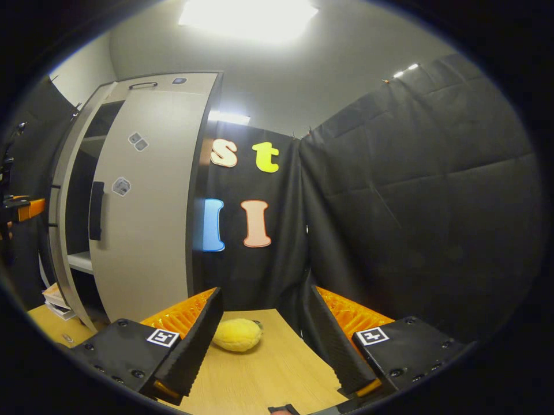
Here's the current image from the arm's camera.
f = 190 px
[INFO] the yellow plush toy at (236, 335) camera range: 18.3 inches
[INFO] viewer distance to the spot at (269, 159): 44.1 inches
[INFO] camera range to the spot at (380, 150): 25.6 inches
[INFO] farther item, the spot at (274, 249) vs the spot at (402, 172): the spot at (274, 249)
